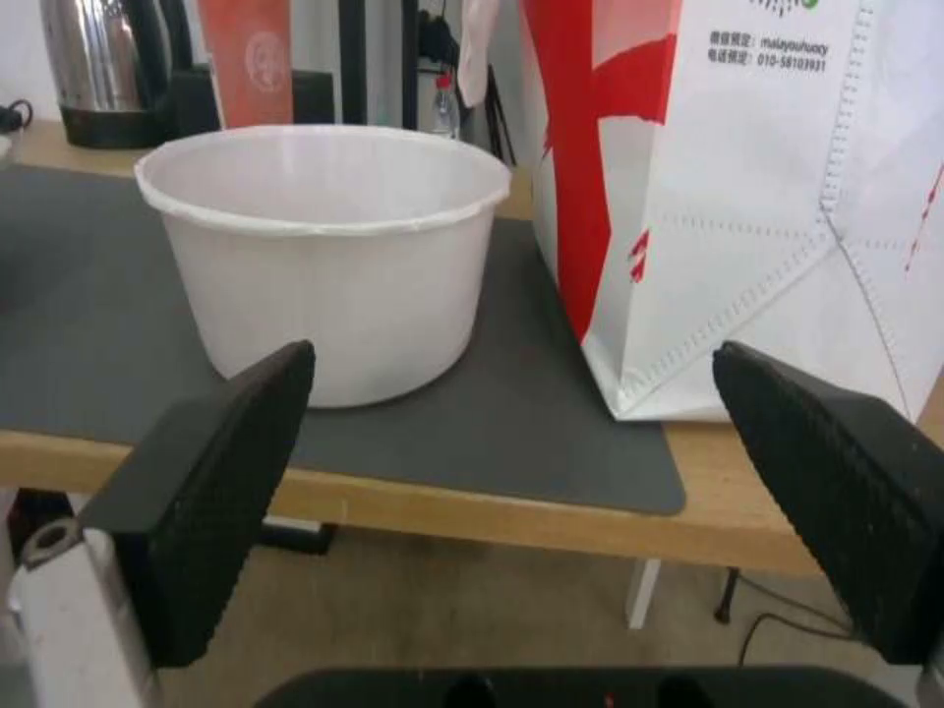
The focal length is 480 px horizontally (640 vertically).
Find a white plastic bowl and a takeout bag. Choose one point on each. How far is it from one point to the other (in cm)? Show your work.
White plastic bowl: pixel (324, 257), depth ≈ 22.4 cm
Takeout bag: pixel (748, 187), depth ≈ 24.0 cm
Offset in the image plane ≈ 21.1 cm
Depth offset = 24.0 - 22.4 = 1.6 cm
Total distance = √(offset in the image plane² + depth offset²) = √(21.1² + 1.6²) = 21.2 cm
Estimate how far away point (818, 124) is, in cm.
23.2
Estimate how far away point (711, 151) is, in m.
0.236
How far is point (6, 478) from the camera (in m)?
0.253
